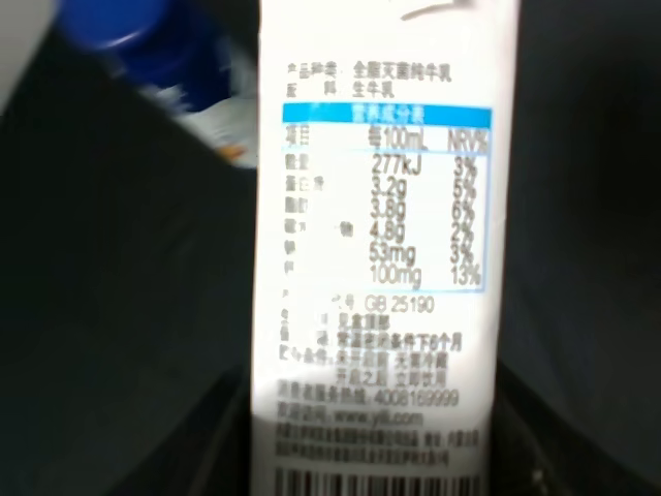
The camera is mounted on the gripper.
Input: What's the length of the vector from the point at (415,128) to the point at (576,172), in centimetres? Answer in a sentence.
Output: The point at (415,128) and the point at (576,172) sit about 31.0 cm from each other.
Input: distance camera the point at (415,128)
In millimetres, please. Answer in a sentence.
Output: The distance from the camera to the point at (415,128) is 85 mm.
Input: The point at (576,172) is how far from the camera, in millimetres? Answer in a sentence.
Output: The z-distance from the camera to the point at (576,172) is 365 mm.
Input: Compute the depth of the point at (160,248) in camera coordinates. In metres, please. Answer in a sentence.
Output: From where the picture was taken, the point at (160,248) is about 0.407 m away.
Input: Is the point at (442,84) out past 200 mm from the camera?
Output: No.
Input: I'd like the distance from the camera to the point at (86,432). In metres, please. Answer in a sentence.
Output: The point at (86,432) lies at roughly 0.399 m from the camera.
